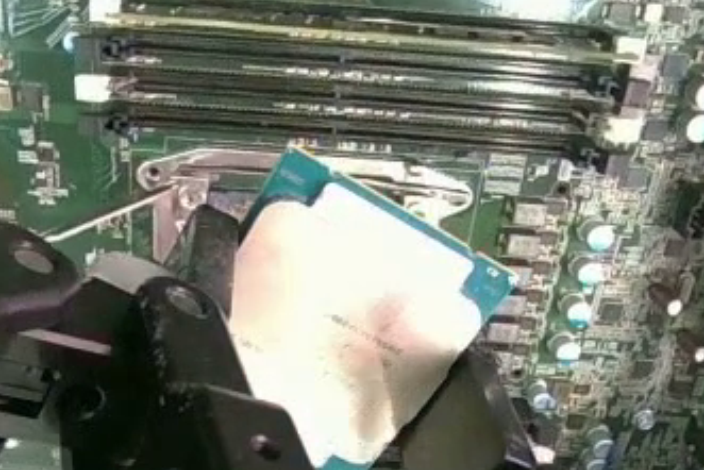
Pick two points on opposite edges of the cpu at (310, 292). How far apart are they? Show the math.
Actual size ≈ 4.3 cm
Endpoints: (242, 240), (435, 387)
Size in the image = sqrt((435 - 242)^2 + (387 - 240)^2) = 243 px
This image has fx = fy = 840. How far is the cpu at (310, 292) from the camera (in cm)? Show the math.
Distance from the camera = focal length * actual size / size in the image = 840 * 4.3 / 243 = 14.9 cm
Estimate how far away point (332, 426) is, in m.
0.15
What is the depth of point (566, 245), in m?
0.27
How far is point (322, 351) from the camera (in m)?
0.14
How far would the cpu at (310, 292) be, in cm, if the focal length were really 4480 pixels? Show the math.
Distance from the camera = focal length * actual size / size in the image = 4480 * 4.3 / 243 = 79.3 cm
